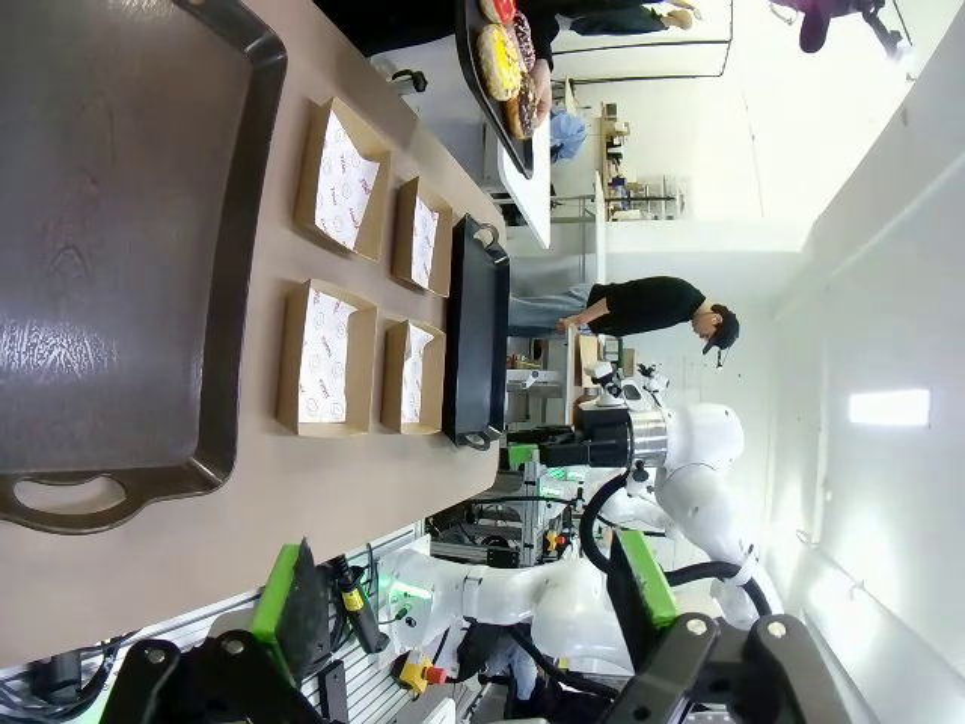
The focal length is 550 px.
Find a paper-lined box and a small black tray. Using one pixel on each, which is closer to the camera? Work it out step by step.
Paper-lined box: at (326, 373), depth ≈ 55.7 cm
Small black tray: at (487, 267), depth ≈ 106.2 cm
Compare the depths: 55.7 < 106.2
Answer: paper-lined box
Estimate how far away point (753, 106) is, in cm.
464.6
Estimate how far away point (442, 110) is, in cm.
214.5
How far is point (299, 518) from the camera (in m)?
0.509
